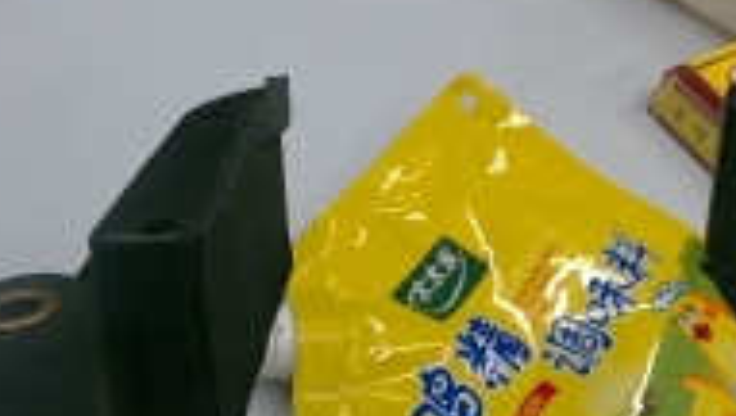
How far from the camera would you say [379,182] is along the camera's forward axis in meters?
0.283

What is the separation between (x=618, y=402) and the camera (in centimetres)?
23.2

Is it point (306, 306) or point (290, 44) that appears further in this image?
point (290, 44)

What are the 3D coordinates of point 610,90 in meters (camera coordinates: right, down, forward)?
(0.102, -0.049, 0.342)

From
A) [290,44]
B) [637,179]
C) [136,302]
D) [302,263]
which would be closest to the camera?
[136,302]

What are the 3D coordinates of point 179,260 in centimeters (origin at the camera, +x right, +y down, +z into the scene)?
(-1.7, 0.5, 7.8)

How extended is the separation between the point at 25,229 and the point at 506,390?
15.6cm

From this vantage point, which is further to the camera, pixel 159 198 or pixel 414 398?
pixel 414 398

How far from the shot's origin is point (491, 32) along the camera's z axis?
1.171 ft

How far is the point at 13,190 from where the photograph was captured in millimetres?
279

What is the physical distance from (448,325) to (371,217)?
0.148 ft

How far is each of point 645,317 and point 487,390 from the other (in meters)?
0.056

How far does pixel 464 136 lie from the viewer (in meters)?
0.297

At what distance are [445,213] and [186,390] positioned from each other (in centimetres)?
20.3

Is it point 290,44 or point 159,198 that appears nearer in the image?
point 159,198

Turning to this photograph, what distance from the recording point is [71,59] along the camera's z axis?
1.045 ft

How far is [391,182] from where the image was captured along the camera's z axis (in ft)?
0.930

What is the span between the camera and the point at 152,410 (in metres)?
0.083

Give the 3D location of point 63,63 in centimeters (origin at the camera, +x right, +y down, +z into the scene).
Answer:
(-11.1, -5.3, 31.7)

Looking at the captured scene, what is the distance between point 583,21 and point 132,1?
193 mm

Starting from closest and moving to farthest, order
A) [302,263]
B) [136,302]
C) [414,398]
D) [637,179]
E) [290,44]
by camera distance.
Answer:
[136,302] < [414,398] < [302,263] < [637,179] < [290,44]

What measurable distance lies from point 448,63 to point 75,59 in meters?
0.143

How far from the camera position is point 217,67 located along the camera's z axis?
324mm
